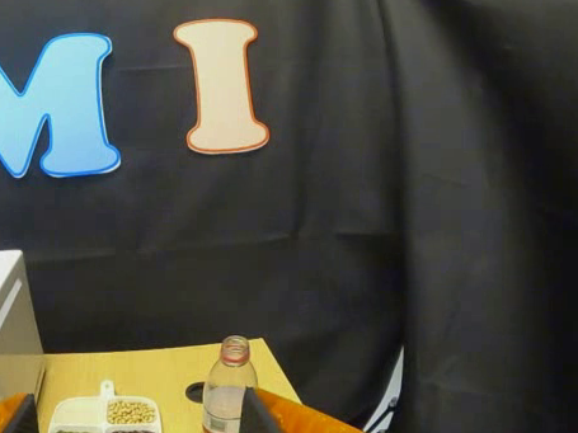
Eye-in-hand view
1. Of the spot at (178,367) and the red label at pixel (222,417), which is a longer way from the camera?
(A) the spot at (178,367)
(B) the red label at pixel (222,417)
A
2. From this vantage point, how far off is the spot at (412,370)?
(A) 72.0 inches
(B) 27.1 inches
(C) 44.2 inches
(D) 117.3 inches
B
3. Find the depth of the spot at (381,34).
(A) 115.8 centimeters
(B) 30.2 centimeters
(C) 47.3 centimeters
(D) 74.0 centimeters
D
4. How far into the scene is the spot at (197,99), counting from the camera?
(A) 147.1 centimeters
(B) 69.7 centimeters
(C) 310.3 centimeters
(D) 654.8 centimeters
B
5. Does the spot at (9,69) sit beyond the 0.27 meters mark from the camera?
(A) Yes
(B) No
A
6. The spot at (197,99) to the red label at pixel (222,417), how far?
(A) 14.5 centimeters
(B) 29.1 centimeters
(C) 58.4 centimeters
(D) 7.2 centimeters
C
